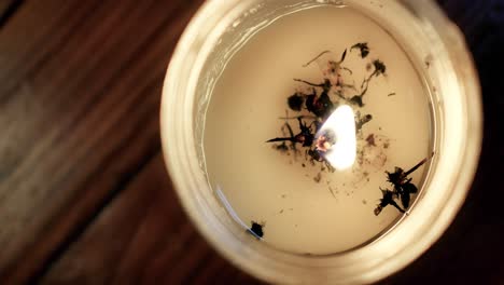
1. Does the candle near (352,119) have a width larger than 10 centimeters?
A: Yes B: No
B
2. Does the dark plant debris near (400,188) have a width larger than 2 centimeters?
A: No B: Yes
A
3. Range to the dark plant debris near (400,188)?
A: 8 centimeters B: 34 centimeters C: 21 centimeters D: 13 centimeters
C
